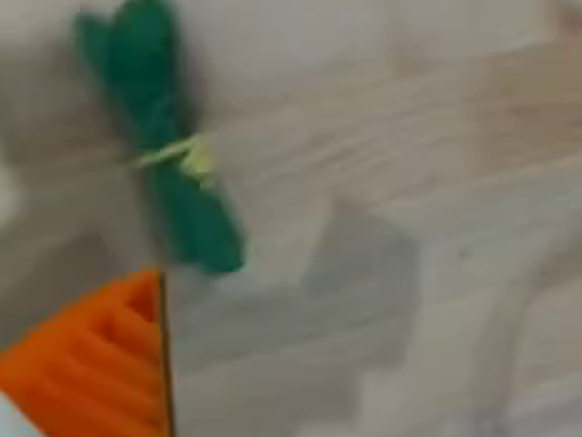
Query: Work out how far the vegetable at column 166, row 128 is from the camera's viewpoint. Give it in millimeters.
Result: 319 mm
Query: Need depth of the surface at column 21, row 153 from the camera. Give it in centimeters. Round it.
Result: 32 cm
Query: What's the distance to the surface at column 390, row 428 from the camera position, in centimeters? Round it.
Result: 36 cm
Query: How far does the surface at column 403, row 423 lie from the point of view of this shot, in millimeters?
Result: 367 mm
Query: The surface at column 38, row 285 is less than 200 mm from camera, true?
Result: no
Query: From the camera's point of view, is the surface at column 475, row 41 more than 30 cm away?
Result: yes
